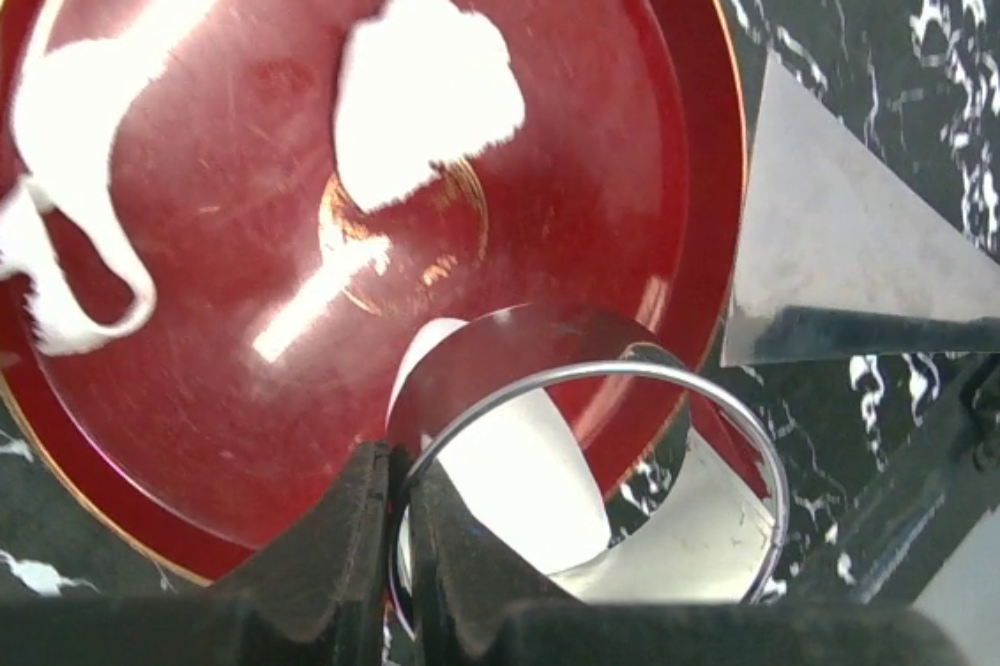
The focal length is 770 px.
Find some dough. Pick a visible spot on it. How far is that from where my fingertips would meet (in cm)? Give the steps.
Where the fingertips would meet: at (396, 462), depth ~ 14.9 cm
Dough: at (424, 89), depth ~ 28.0 cm
Ahead = object depth - fingertip depth = 28.0 - 14.9 = 13.1 cm
Right of the fingertips ~ 0.8 cm
Down from the fingertips ~ -12.1 cm
Straight-line distance = sqrt(ahead**2 + right**2 + down**2) = sqrt(13.1**2 + 0.8**2 + (-12.1)**2) = 17.9 cm
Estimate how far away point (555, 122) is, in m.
0.309
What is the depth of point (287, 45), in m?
0.260
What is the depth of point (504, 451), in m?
0.149
